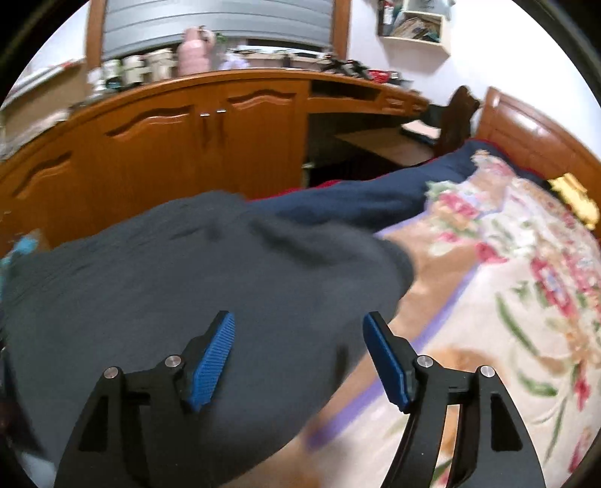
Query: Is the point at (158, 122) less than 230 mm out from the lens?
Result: no
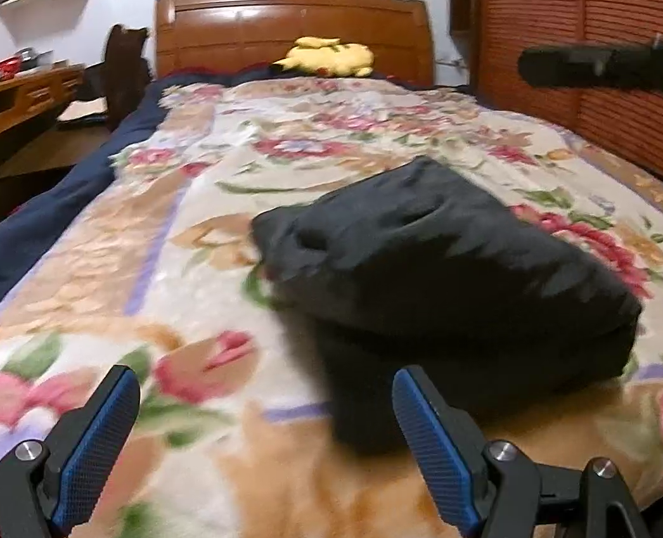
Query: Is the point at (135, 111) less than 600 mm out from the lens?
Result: no
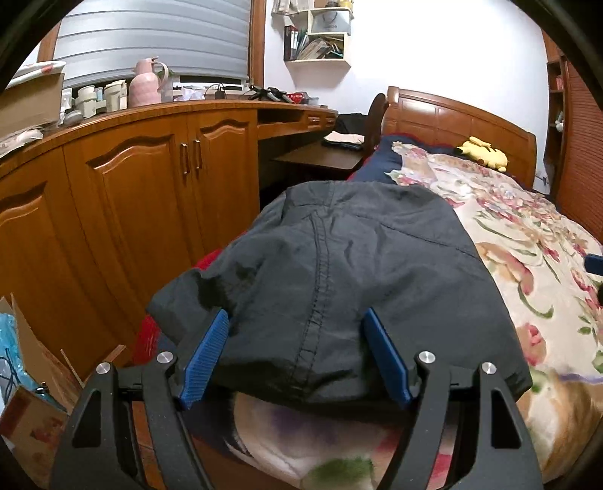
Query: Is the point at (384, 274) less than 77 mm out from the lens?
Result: no
